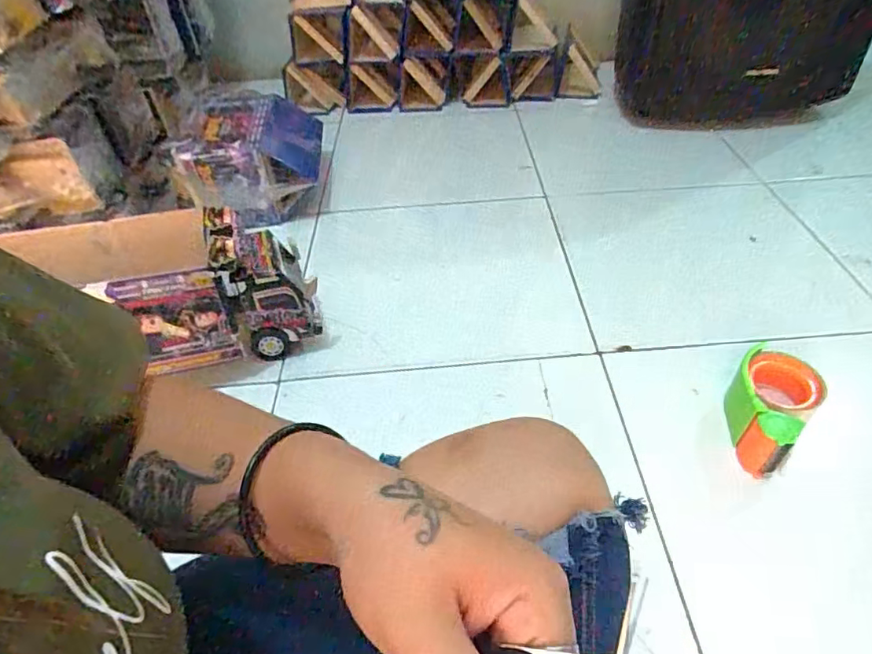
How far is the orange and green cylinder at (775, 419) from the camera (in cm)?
58.1
